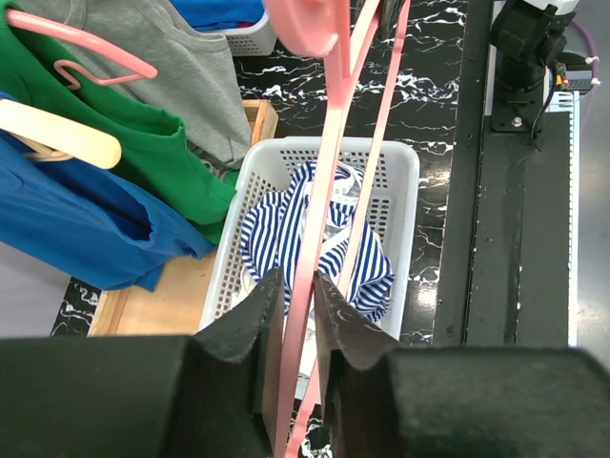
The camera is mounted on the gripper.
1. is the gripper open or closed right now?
closed, or nearly so
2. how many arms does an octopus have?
eight
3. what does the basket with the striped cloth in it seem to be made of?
white plastic
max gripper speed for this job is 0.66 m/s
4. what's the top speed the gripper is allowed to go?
0.66 m/s
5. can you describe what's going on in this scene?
a dark gripper is holding something up close to the camera, above a black surface with white marbling. clothes in grey, green and blue hang on the left, and there are baskets with fabric in them. some mechanical equipment on a metal rail is on the right.
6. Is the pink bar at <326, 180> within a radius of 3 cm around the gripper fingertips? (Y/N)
N.
